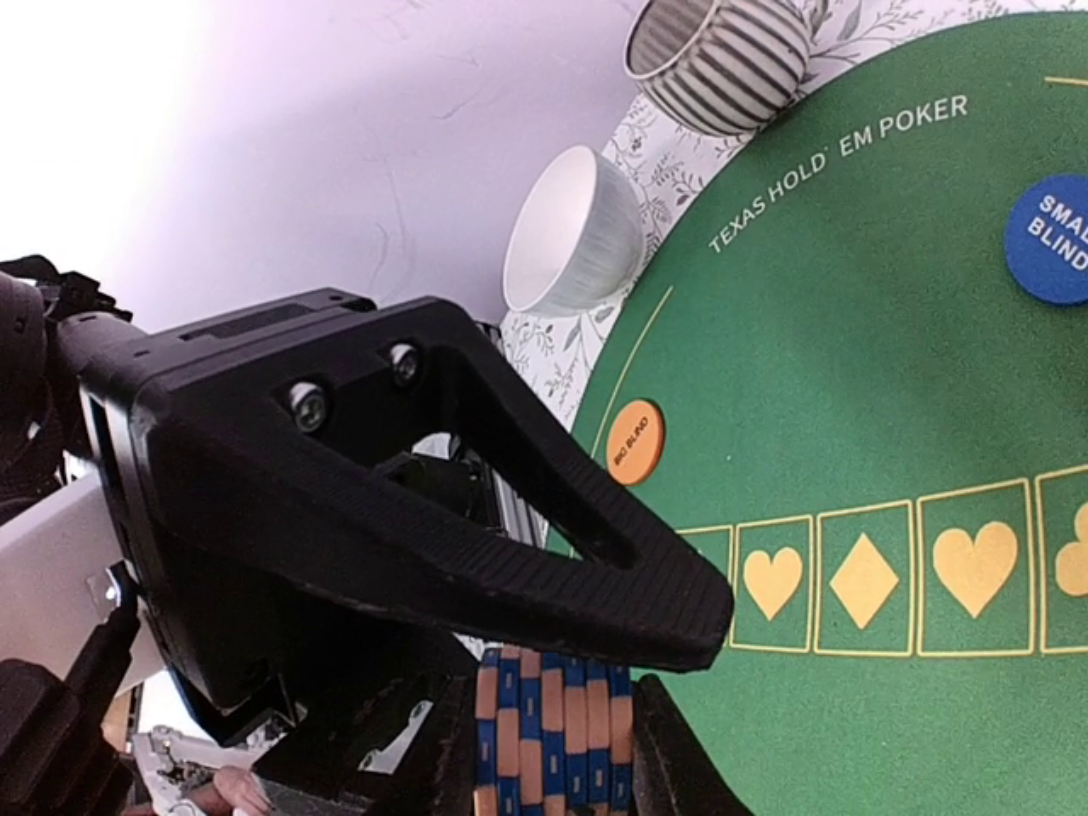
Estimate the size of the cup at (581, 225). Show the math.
Actual size ~ 10.3 cm
Endpoints: (559, 315), (599, 155)
Size in pixels = sqrt((599 - 559)**2 + (315 - 155)**2) = 165 px
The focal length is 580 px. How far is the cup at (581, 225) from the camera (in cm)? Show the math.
Depth = focal length * actual size / size in pixels = 580 * 10.3 / 165 = 36.2 cm
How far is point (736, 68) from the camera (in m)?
0.243
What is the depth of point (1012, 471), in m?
0.144
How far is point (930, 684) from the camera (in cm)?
14.8
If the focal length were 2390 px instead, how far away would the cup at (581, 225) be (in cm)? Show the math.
Depth = focal length * actual size / size in pixels = 2390 * 10.3 / 165 = 149.2 cm
